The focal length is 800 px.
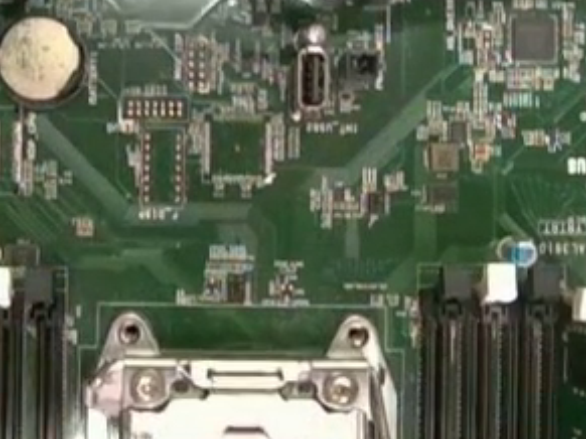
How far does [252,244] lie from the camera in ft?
0.65

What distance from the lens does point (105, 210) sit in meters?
0.19

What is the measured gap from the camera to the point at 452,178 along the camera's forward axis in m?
0.21

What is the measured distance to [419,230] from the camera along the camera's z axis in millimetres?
204

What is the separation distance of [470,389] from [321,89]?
0.08 metres

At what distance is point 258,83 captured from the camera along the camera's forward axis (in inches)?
7.85

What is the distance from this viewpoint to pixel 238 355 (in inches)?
7.73

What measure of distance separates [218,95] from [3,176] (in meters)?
0.06

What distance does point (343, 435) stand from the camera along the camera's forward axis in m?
0.20

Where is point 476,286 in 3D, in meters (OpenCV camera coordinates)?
(0.042, 0.016, 0.192)

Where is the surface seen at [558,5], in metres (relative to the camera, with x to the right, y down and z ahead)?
(0.067, -0.054, 0.209)

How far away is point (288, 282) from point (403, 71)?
0.198ft

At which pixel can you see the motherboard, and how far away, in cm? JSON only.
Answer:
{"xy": [222, 200], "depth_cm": 19.8}

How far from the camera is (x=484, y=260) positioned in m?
0.21

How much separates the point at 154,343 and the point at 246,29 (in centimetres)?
8.1
